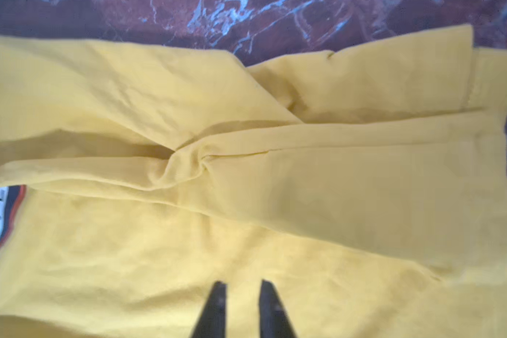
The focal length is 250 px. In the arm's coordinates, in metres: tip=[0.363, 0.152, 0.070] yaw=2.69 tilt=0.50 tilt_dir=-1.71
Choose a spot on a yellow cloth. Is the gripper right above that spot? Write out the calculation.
Yellow cloth: at (315, 172)
Where the gripper would land: (252, 240)
Error right in the image: about 0.035 m
Error up in the image: about 0.040 m
Image right, in the arm's axes = (cos(yaw), sin(yaw)) = (cos(2.69), sin(2.69)) = (-0.900, 0.436)
Image up, in the arm's axes = (-sin(yaw), cos(yaw)) = (-0.436, -0.900)
Move = error right * image right + error up * image up = 0.035 * (-0.900, 0.436) + 0.040 * (-0.436, -0.900) = (-0.049, -0.021) m
New position = tip + move = (0.363, 0.152) + (-0.049, -0.021) = (0.314, 0.131) m
Distance to move = sqrt((-0.049)^2 + (-0.021)^2) = 0.053 m
Lined up (within 0.02 m)? 0.053 >= 0.02, so no
